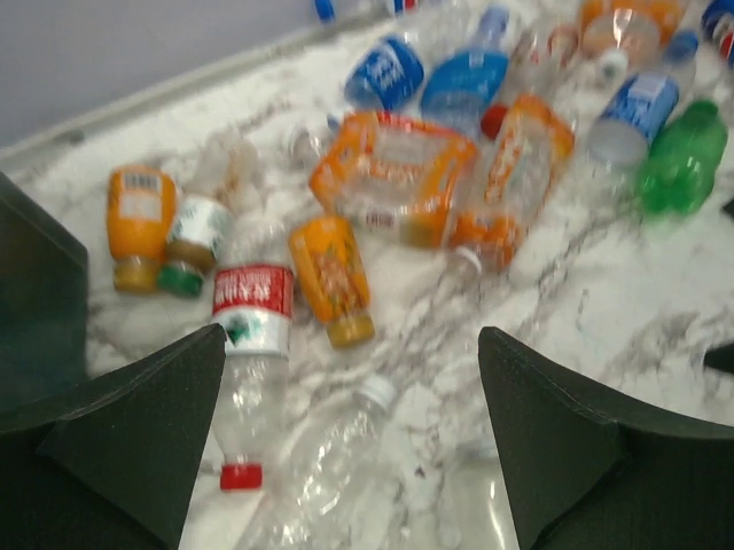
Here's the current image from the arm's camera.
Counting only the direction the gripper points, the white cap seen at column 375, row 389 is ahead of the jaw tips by 87 millimeters.
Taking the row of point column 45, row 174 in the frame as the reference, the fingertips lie below it.
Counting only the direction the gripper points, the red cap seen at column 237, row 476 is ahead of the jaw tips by 22 millimeters.
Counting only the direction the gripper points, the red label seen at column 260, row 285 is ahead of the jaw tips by 163 millimeters.
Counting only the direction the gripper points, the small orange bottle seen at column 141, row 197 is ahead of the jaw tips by 250 millimeters.
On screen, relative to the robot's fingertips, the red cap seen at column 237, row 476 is lower.
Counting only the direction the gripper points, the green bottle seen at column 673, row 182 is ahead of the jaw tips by 240 millimeters.
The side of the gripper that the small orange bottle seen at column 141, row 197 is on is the left.
